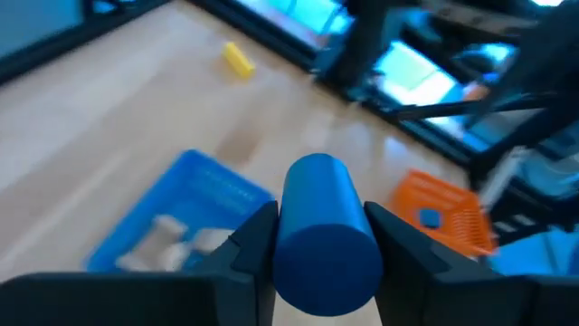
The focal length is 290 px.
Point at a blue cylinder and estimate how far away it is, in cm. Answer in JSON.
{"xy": [327, 256], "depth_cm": 7.4}
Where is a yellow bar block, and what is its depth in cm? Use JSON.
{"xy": [236, 58], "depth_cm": 53.2}
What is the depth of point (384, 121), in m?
0.66
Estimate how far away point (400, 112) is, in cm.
64.2
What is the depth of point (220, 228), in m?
0.34
